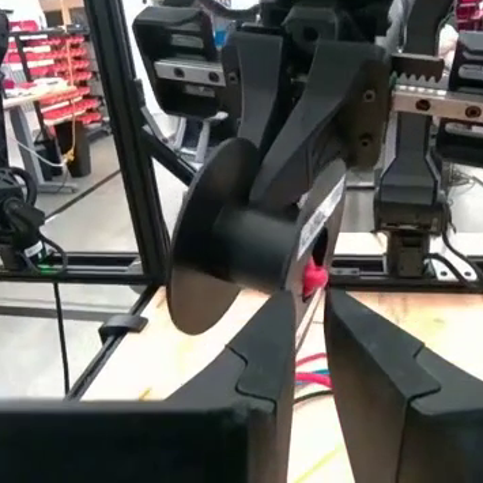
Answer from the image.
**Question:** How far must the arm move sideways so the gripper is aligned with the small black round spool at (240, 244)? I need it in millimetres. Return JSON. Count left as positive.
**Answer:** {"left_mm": 19}

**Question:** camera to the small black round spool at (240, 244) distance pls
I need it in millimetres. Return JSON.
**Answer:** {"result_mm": 135}

